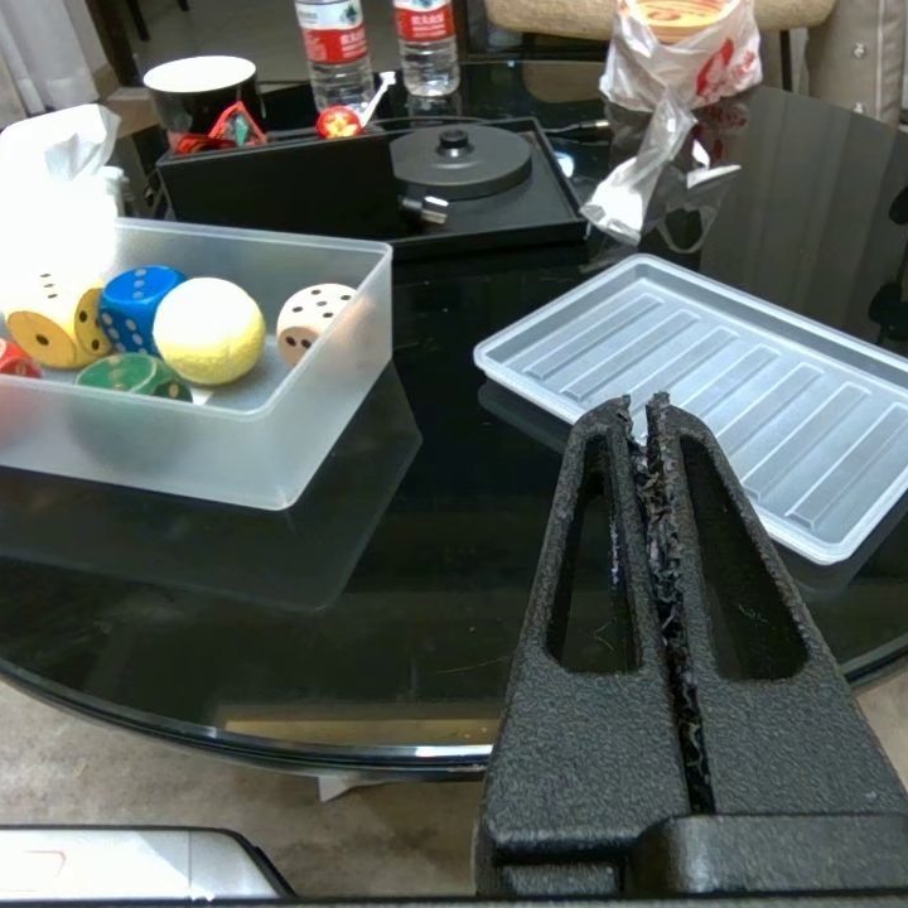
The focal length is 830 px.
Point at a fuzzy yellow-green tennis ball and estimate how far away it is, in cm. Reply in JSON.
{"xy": [207, 319], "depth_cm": 48.0}
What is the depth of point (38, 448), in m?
0.442
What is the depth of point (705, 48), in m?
0.822
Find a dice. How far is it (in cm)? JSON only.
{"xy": [134, 291], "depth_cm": 50.7}
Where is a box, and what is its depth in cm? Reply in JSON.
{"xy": [230, 449], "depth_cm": 40.0}
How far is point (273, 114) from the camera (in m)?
0.854
